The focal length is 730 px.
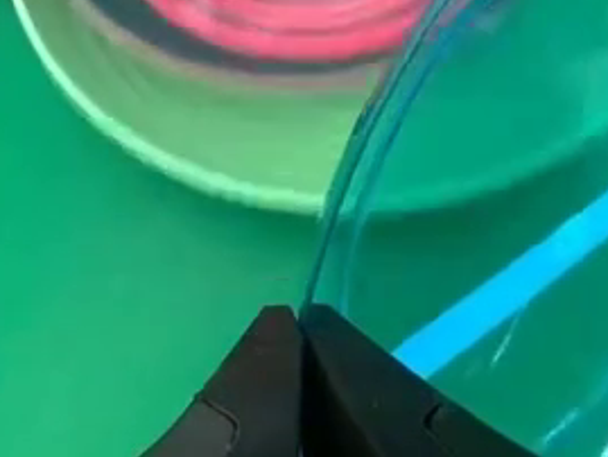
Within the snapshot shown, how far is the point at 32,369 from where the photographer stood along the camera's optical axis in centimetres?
26.2

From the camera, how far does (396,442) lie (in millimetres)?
67

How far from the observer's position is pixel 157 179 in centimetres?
27.8

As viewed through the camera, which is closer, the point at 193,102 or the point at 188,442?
the point at 188,442

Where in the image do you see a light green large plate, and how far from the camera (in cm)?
(175,127), 23.8 cm

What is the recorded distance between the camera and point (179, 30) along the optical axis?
0.784 ft

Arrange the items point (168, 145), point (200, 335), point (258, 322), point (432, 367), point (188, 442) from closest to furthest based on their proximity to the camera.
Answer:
point (188, 442) < point (258, 322) < point (432, 367) < point (168, 145) < point (200, 335)

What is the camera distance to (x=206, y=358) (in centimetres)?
26.3

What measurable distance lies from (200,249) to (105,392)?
0.06m

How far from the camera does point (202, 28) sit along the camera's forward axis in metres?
0.24

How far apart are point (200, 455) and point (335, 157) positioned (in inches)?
7.30

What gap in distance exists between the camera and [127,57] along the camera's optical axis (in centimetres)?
24.6

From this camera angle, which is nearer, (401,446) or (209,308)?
(401,446)

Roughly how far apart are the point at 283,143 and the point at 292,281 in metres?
0.05

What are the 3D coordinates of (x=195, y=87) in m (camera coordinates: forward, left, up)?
(0.248, 0.038, 0.048)

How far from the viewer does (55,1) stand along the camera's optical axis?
245 mm

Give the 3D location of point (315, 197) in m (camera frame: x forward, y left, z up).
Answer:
(0.226, -0.003, 0.009)

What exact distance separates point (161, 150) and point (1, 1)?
0.405ft
